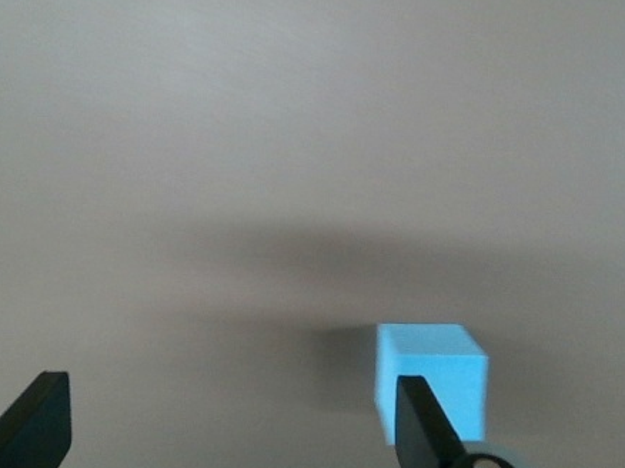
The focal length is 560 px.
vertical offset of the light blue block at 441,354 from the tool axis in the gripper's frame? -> It's 6.5 cm down.
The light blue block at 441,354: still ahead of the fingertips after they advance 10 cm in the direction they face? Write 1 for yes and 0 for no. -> 1
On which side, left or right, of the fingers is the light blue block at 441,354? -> Right, no doubt.
